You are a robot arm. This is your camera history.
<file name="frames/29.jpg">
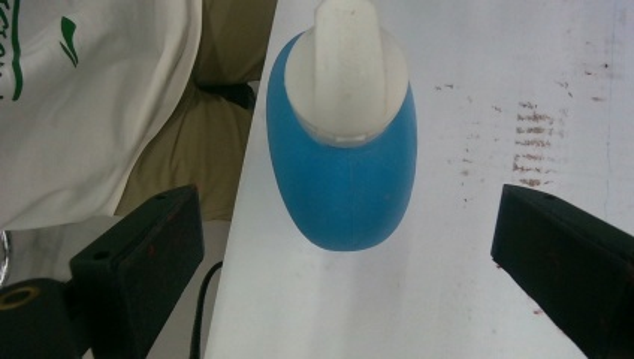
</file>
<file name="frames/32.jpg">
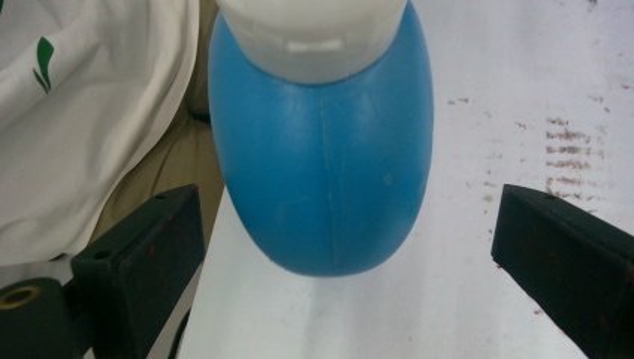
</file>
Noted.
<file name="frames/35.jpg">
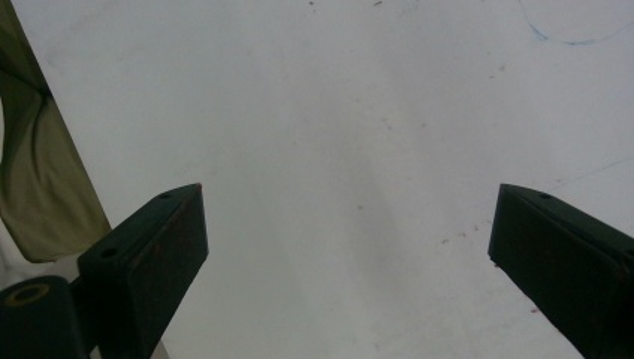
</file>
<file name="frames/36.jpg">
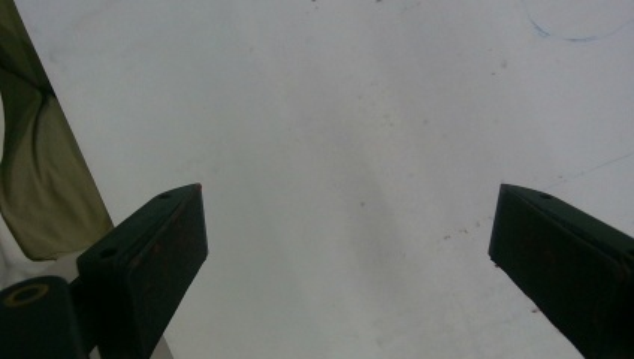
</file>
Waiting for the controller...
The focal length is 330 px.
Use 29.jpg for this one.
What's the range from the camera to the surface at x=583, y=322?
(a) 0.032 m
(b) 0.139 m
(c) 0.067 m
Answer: (c)
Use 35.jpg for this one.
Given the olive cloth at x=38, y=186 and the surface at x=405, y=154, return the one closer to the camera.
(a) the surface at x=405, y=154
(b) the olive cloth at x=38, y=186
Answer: (a)
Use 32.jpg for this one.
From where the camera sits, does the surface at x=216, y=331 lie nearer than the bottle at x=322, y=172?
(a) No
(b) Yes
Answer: (a)
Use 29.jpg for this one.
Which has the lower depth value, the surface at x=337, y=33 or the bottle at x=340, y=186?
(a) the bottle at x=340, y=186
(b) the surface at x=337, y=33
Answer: (b)
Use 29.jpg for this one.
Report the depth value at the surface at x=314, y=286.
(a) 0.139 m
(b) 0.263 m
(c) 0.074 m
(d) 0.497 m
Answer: (b)
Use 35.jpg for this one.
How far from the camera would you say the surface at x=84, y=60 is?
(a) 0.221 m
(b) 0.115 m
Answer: (a)
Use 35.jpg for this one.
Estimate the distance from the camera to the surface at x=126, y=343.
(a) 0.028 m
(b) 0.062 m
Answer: (b)
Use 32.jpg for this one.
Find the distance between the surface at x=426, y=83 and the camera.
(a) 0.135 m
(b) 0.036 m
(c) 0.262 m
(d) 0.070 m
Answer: (d)
